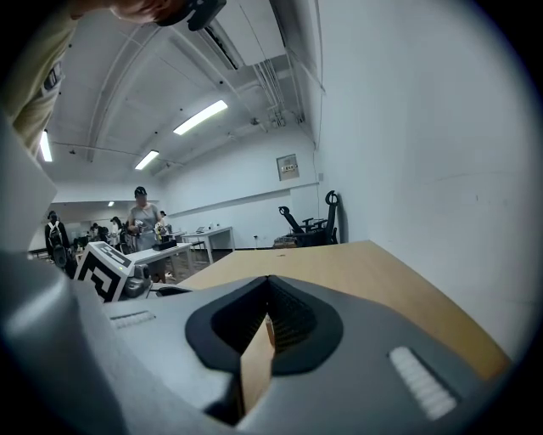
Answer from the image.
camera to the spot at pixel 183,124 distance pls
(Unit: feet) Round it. 6 ft.
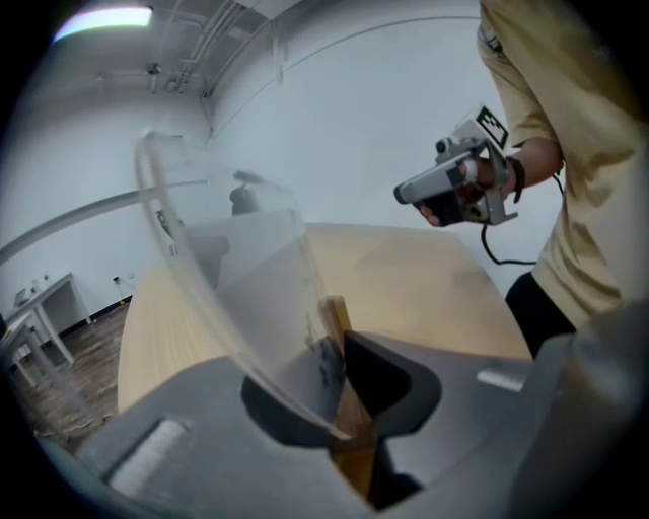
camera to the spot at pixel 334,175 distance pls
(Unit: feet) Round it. 3 ft.
